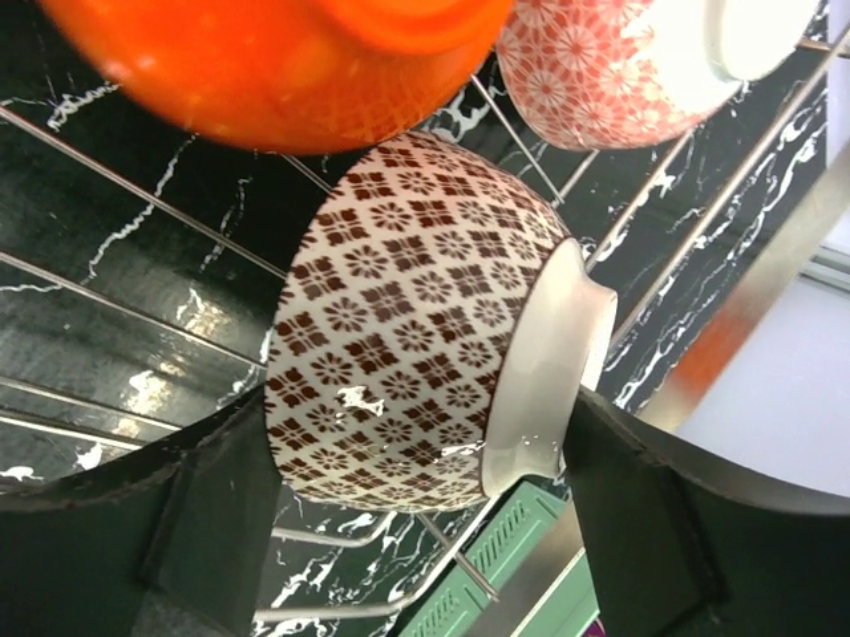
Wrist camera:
the brown patterned bowl at (444,321) is the destination; in depth from the camera, the dish rack at (555,191) goes closer
The correct sideways move for the gripper to avoid the dish rack at (555,191) is to the left.
Vertical direction in the photo, the brown patterned bowl at (444,321) to the dish rack at (555,191): up.
